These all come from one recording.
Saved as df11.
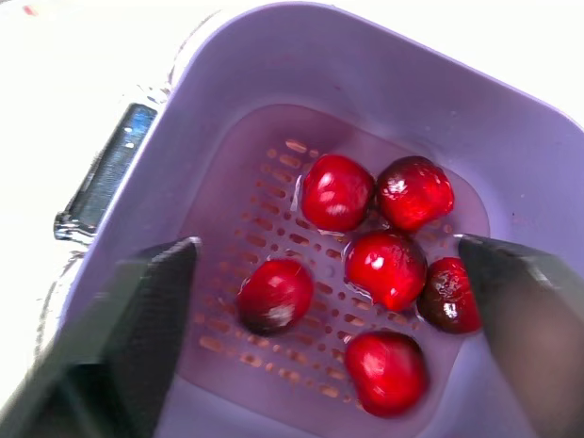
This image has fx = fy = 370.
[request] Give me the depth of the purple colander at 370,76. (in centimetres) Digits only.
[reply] 13.2
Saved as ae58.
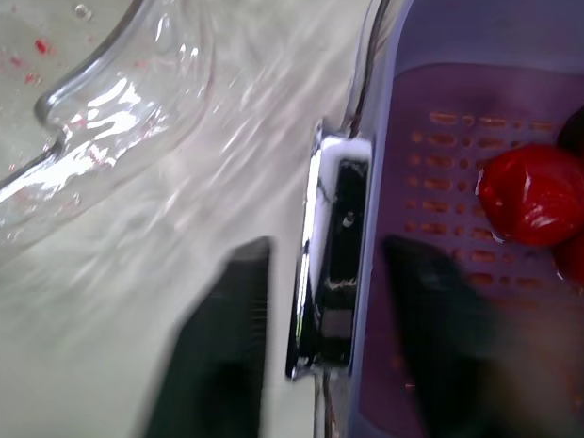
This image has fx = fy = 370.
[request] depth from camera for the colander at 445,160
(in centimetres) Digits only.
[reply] 12.7
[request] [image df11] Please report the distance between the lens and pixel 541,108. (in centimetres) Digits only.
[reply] 11.2
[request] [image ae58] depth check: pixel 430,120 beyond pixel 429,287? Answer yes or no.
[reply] Yes.
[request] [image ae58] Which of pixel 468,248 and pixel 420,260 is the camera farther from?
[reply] pixel 468,248
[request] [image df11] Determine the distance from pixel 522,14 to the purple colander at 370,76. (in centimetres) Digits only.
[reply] 13.6
